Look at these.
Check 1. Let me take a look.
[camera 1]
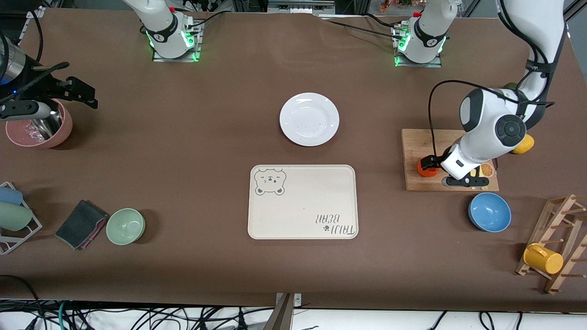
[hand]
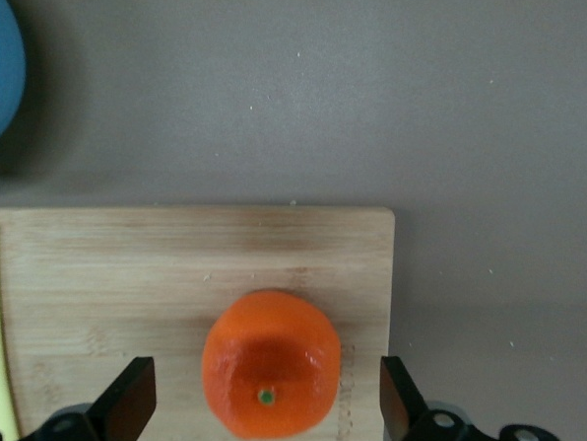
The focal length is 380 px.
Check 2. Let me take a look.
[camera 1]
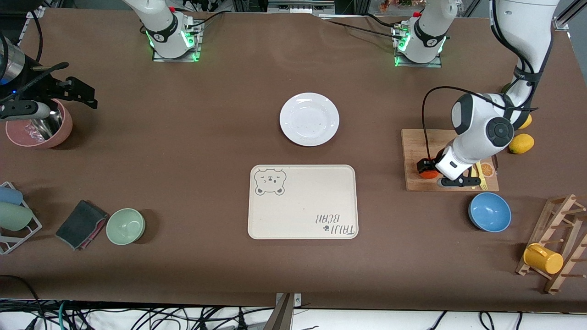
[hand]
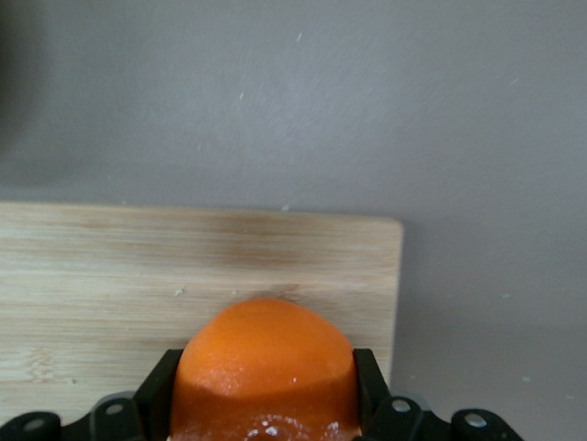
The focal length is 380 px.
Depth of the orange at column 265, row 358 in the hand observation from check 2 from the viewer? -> The depth is 12.9cm.
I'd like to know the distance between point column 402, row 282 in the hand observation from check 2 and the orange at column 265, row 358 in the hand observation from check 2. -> approx 11.1cm
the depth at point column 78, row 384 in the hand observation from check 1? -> 23.6cm, roughly.
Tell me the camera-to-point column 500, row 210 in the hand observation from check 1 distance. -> Approximately 24.2cm.
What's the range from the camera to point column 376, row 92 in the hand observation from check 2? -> Roughly 20.0cm from the viewpoint.
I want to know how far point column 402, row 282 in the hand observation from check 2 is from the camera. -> Around 21.4cm.
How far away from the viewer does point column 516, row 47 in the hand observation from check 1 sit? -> Roughly 22.7cm.
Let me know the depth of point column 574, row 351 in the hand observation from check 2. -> Its depth is about 22.5cm.
